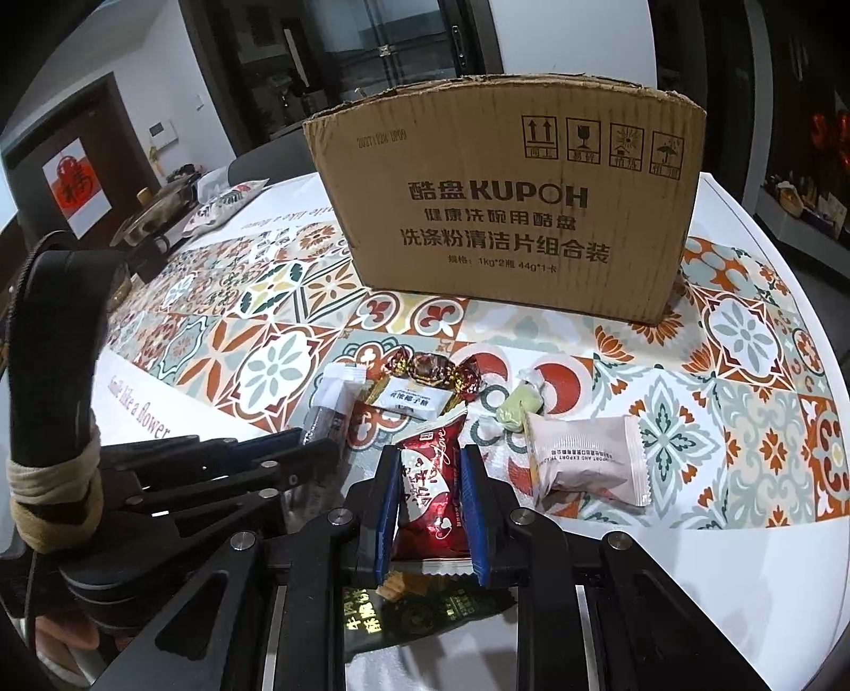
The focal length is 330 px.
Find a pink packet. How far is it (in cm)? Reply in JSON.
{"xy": [585, 457], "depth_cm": 12.5}
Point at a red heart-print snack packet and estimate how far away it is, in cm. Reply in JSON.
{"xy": [429, 479], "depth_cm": 10.8}
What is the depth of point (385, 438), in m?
0.18
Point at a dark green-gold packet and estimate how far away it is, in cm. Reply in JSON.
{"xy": [425, 612], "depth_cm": 11.2}
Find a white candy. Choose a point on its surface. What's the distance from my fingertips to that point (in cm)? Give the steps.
Where the fingertips would meet: at (432, 456), depth ≈ 12.9 cm
White candy: at (412, 402), depth ≈ 18.2 cm
Ahead = object depth − fingertip depth = 18.2 − 12.9 = 5.3 cm
Right of the fingertips ≈ -1.1 cm
Down from the fingertips ≈ -1.6 cm
Total distance = √(ahead² + right² + down²) = √(5.3² + (-1.1)² + (-1.6)²) = 5.6 cm
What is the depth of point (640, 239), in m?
0.14
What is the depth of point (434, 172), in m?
0.16
